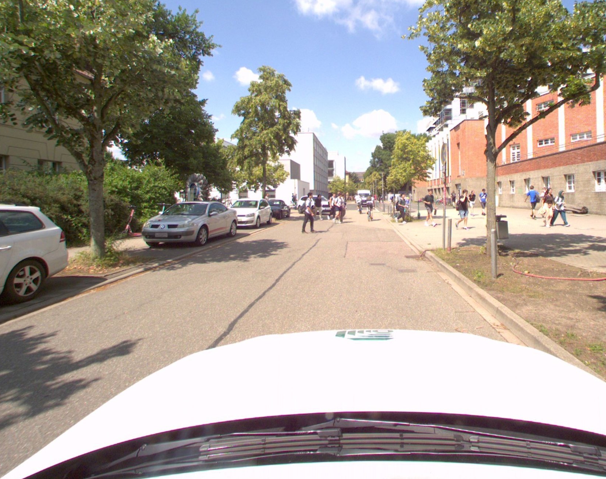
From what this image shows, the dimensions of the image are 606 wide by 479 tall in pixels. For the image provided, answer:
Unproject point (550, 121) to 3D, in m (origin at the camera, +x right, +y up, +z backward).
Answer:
(22.02, 10.22, -27.66)

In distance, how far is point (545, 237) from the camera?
10.7 metres

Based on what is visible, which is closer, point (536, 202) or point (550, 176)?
point (536, 202)

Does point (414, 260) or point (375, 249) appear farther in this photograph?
point (375, 249)

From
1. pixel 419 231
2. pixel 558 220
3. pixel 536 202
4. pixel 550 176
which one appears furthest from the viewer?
pixel 550 176

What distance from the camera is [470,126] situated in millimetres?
33117

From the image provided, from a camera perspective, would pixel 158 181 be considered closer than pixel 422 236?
No

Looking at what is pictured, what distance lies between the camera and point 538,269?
5.94m

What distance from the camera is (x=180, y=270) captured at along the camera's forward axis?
28.0 feet

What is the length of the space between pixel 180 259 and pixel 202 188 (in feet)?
56.8

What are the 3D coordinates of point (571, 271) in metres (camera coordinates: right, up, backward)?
(4.62, -0.58, -5.57)

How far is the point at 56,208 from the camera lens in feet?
39.2

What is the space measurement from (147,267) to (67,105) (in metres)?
3.75

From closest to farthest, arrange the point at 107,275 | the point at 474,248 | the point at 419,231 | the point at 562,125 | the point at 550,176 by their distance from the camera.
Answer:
the point at 107,275 < the point at 474,248 < the point at 419,231 < the point at 550,176 < the point at 562,125

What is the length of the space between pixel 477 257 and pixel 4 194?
1267cm

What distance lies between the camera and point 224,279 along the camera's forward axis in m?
7.52

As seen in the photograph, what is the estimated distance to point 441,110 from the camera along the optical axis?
28.1 feet

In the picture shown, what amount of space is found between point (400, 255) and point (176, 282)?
5512mm

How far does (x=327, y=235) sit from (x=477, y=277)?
936 centimetres

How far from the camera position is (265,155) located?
841 inches

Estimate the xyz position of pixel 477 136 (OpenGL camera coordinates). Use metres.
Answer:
(17.90, 10.28, -33.10)

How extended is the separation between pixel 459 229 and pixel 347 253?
7506mm

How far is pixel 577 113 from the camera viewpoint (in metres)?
25.3
